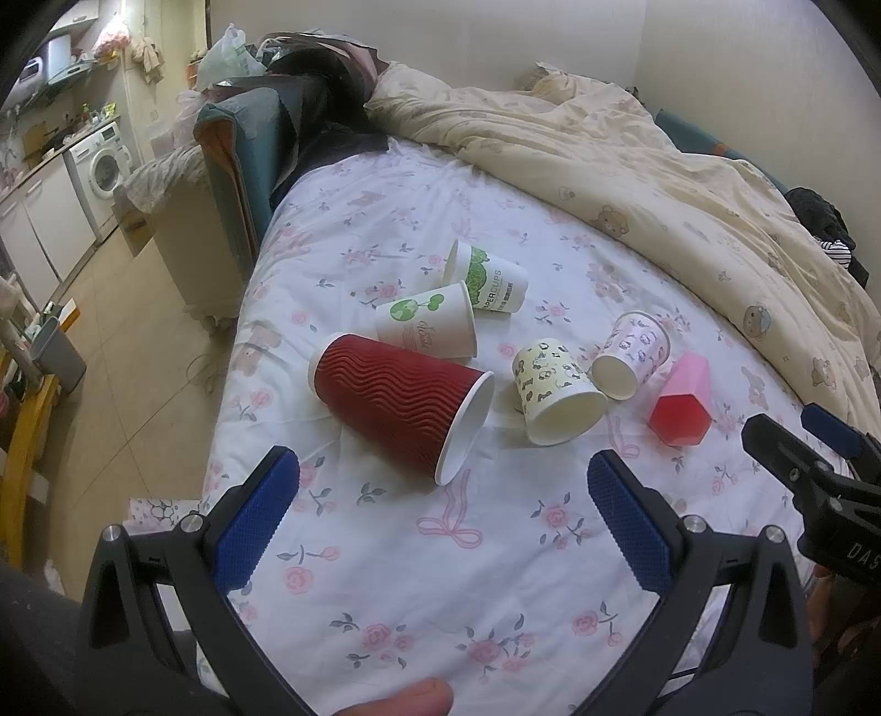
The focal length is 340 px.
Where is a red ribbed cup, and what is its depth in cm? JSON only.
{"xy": [414, 403], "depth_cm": 20.5}
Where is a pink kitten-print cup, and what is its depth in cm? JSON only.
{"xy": [634, 351], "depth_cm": 27.3}
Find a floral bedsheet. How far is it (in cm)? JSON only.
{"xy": [494, 582], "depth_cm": 19.3}
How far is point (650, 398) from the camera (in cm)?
30.6
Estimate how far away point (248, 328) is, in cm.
30.7
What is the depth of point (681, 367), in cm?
28.9
